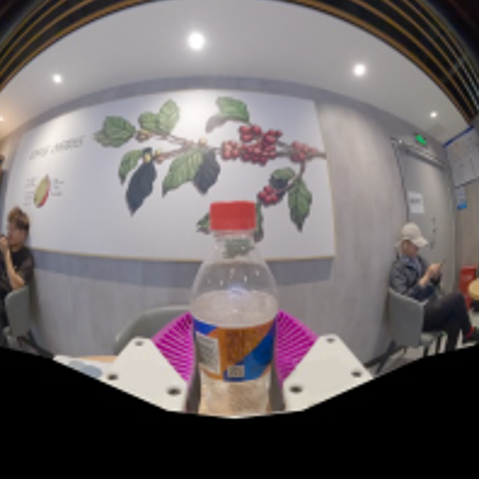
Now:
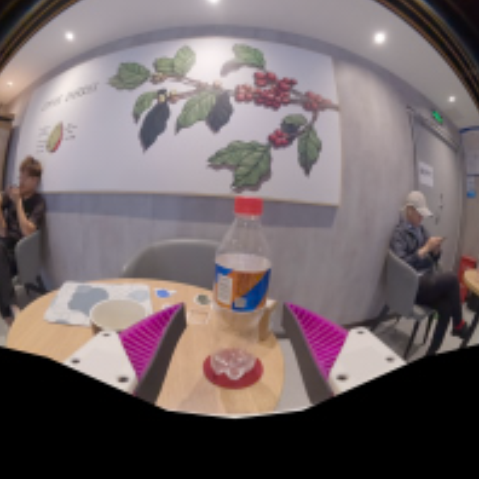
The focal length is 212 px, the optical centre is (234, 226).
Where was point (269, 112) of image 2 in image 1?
[257, 168]
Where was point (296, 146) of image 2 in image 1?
[286, 201]
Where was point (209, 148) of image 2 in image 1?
[198, 211]
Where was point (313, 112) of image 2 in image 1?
[300, 163]
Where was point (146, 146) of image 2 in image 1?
[133, 209]
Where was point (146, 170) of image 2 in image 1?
[134, 234]
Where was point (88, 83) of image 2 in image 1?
[74, 136]
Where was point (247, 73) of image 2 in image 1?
[233, 128]
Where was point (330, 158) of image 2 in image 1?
[321, 209]
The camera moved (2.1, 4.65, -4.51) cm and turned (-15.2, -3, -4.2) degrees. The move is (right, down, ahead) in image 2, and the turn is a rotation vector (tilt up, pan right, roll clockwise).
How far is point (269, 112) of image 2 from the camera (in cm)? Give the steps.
Same point in image 1: (257, 168)
Lens distortion: too large to triangulate
Depth: about 119.8 cm
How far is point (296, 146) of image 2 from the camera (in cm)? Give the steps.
Same point in image 1: (286, 201)
Lens distortion: too large to triangulate
Depth: about 123.7 cm
